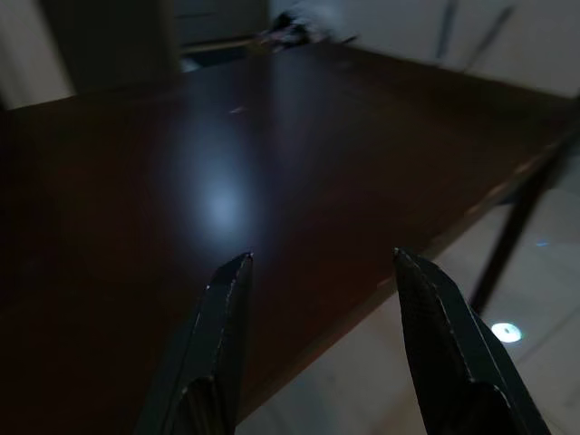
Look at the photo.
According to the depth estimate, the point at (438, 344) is 3.0 inches from the camera.
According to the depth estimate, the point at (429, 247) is 12.4 inches from the camera.
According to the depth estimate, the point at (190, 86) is 31.2 inches from the camera.
